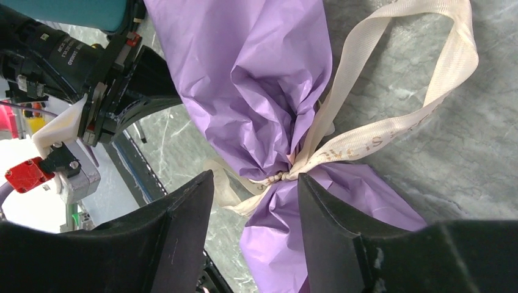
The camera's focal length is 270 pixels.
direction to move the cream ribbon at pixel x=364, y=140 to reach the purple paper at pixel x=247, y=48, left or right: left
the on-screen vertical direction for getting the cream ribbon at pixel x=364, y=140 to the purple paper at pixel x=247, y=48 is up
